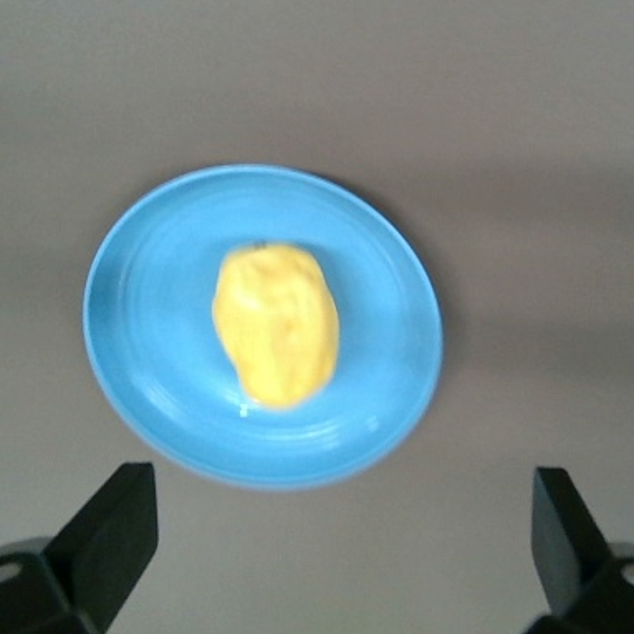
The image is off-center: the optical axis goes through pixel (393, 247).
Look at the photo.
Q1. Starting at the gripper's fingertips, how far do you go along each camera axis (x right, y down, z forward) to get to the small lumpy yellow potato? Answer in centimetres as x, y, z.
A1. (-4.7, -3.2, 14.8)

